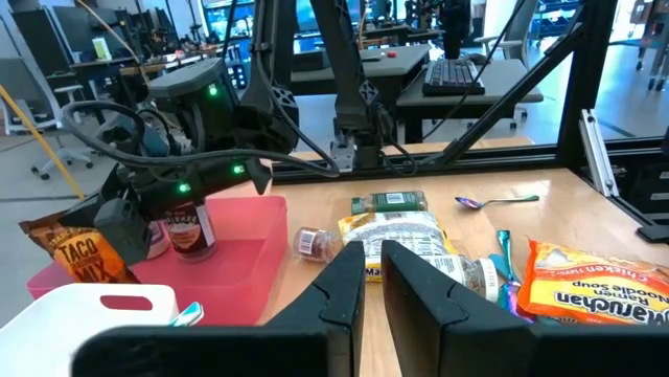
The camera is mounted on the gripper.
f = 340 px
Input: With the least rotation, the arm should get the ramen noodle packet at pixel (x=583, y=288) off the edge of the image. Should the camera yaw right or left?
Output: left
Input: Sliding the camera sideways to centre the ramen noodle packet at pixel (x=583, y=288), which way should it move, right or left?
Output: right
